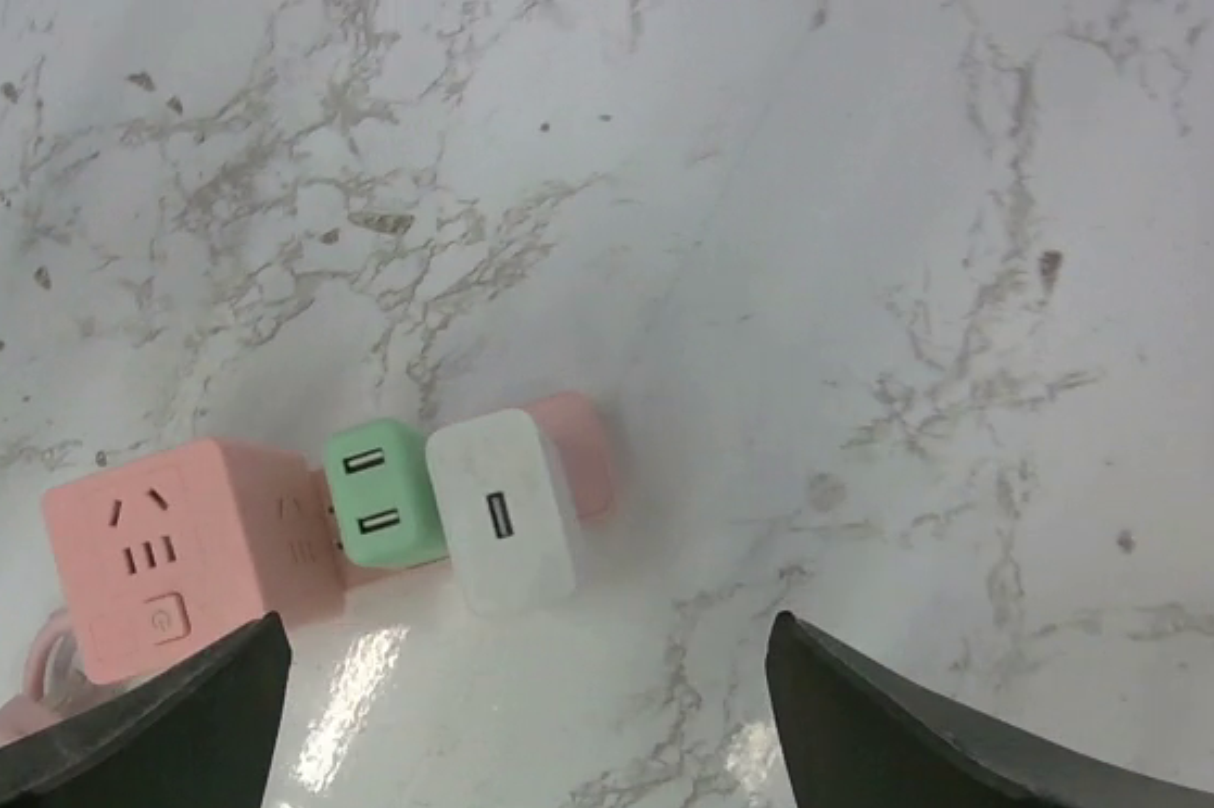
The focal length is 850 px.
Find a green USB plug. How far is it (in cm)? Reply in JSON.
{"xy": [374, 463], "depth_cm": 24.5}
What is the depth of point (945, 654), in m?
0.283
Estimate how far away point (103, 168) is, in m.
0.350
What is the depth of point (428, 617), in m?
0.313
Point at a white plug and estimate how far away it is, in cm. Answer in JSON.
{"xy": [504, 498], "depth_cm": 22.8}
